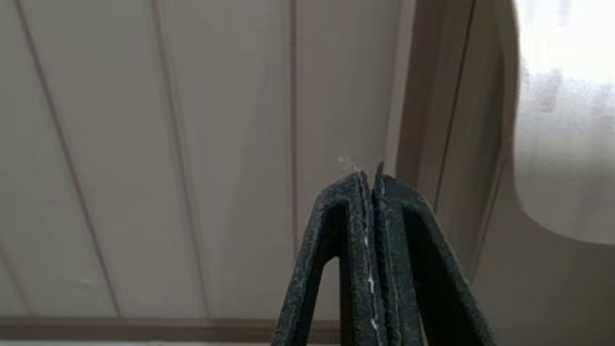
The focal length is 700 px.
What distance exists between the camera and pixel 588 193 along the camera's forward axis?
0.236 metres

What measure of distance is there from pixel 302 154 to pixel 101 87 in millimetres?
205

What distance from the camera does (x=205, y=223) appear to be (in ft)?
2.609

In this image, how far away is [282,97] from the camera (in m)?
0.677

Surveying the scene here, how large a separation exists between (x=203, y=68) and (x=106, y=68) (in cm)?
9.0

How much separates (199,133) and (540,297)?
43.1 cm

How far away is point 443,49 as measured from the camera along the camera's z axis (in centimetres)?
43.0

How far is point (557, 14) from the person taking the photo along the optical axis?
239mm

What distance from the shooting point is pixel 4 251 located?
0.829 m

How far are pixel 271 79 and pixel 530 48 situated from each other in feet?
1.465

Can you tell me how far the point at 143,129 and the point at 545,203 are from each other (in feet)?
1.725

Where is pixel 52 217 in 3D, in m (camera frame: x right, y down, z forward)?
(-0.285, 0.052, 0.793)

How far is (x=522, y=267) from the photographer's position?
2.546ft

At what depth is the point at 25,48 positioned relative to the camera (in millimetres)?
646

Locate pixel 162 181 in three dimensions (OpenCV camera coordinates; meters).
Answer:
(-0.152, 0.010, 0.753)

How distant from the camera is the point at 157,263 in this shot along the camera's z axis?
2.765 feet

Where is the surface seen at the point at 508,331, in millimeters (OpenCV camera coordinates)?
(250, 197, 859)

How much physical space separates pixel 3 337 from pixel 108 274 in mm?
204
